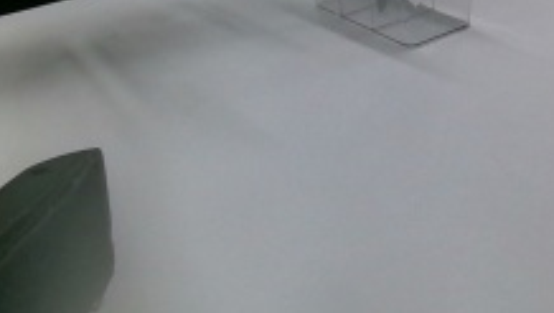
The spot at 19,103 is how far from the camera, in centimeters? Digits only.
40
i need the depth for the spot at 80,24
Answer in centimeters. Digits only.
52
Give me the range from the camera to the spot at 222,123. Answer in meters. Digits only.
0.33
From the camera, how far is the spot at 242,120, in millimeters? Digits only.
326
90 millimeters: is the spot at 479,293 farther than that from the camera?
yes
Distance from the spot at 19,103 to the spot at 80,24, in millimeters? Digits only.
151
